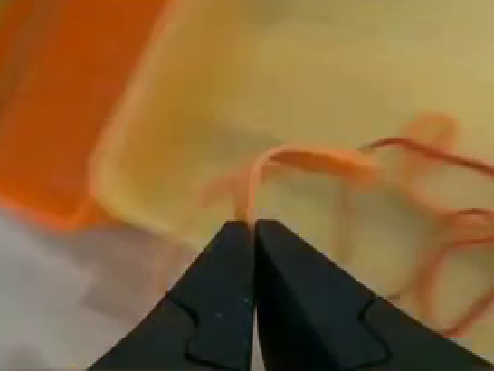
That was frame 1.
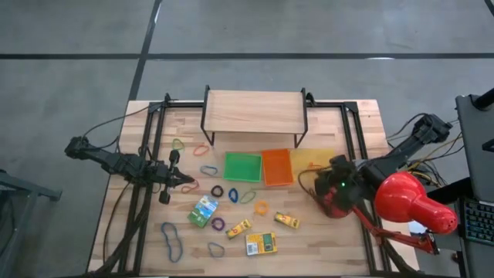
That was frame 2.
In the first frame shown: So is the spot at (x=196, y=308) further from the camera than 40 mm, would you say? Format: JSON {"result": true}
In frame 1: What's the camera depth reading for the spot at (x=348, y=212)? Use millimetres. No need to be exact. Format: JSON {"result_mm": 244}
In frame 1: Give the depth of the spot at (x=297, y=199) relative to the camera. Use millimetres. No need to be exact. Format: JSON {"result_mm": 250}
